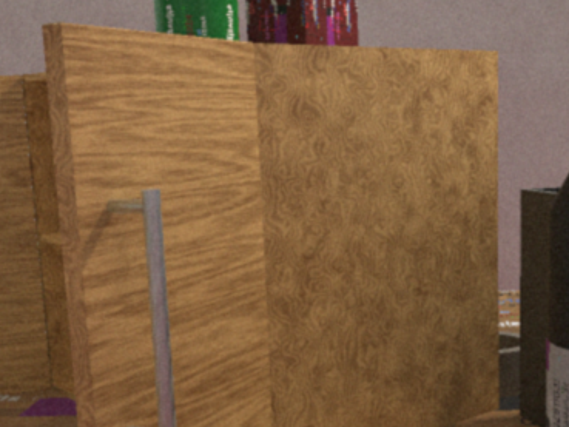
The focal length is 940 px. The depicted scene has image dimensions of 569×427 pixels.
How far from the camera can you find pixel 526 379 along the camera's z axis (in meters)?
0.87

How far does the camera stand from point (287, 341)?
75.2cm

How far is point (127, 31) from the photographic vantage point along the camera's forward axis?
58.3 centimetres

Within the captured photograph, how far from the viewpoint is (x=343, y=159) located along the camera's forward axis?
0.78 meters

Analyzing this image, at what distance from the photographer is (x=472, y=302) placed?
0.89 meters

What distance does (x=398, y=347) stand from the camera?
2.718 ft

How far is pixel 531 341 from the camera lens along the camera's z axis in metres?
0.86

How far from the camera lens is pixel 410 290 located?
32.83 inches
